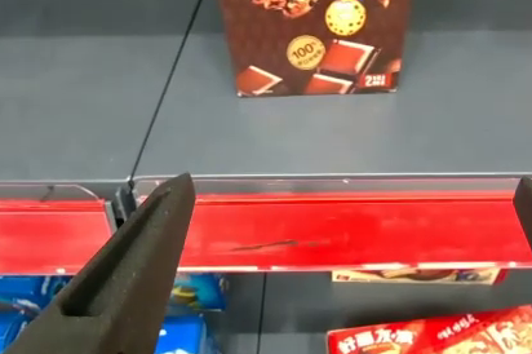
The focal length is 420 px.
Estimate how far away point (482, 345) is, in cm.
43.4
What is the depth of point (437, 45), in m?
0.26
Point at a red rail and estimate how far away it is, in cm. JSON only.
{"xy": [355, 229], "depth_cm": 20.5}
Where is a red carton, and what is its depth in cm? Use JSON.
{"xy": [440, 345], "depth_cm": 43.7}
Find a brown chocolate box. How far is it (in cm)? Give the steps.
Position in the image: (313, 29)
Edges: (225, 33), (404, 33)
Size in the image = 404 - 225 = 179 px
True size ≈ 8.8 cm
Distance = focal length * true size / size in the image = 420 * 8.8 / 179 = 20.6 cm
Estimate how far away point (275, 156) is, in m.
0.21
